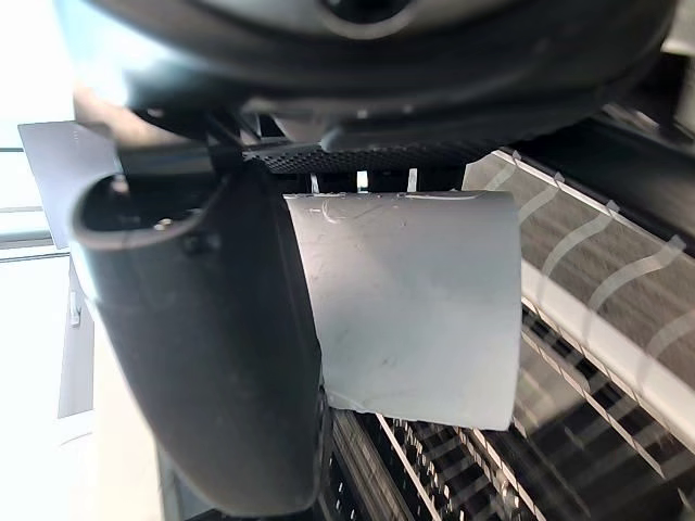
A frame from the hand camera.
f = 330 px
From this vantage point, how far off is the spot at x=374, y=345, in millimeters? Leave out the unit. 85
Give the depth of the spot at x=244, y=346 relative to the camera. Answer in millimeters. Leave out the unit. 54
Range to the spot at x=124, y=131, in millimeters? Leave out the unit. 48
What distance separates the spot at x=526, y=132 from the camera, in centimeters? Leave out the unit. 5.6
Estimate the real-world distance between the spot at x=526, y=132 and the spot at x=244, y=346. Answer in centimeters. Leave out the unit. 6.0
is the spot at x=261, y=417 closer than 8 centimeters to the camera yes
